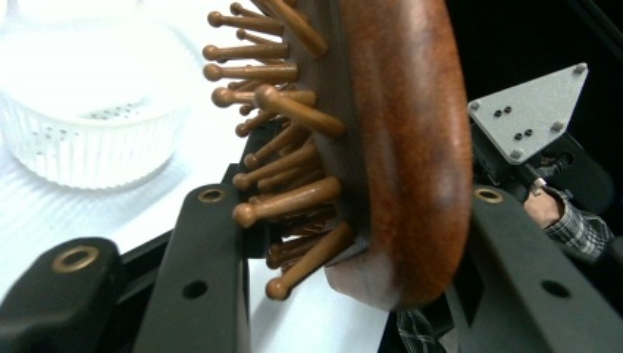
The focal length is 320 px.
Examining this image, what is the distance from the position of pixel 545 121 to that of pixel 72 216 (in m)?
0.339

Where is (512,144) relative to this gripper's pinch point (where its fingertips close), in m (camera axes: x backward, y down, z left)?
(-0.113, -0.018, -0.134)

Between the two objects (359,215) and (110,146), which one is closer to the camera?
(359,215)

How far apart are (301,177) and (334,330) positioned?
0.259 metres

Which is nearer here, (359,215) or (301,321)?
(359,215)

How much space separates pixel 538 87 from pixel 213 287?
0.818 feet

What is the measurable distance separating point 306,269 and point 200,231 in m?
0.025

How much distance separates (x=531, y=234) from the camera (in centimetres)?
6.9

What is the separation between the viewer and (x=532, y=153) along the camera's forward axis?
0.216 meters

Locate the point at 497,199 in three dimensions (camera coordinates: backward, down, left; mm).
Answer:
(-82, 6, -48)

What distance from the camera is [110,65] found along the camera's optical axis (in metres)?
0.262

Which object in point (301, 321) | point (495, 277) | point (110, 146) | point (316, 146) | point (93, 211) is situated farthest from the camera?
point (301, 321)

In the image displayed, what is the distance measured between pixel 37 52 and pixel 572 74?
356 millimetres

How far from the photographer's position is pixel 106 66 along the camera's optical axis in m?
0.260

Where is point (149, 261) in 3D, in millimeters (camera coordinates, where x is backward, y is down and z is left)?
(-77, 20, 39)

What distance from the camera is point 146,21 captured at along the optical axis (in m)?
0.250

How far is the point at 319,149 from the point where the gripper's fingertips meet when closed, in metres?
0.023

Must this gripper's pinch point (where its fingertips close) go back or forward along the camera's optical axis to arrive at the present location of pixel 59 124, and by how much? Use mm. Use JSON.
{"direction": "forward", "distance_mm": 72}

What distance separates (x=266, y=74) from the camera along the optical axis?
0.089 meters

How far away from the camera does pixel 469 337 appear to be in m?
0.073

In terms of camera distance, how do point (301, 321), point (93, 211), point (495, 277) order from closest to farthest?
point (495, 277) → point (93, 211) → point (301, 321)

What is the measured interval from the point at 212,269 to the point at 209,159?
0.281 meters

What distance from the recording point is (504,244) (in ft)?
0.217

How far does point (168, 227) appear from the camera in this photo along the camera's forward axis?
0.871 ft

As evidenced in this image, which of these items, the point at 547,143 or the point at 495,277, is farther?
the point at 547,143

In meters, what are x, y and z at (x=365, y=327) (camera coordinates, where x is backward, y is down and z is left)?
(-0.323, 0.153, -0.054)

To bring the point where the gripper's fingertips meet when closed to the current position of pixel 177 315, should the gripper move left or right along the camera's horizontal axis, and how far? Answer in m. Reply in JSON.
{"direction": "left", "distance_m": 0.027}
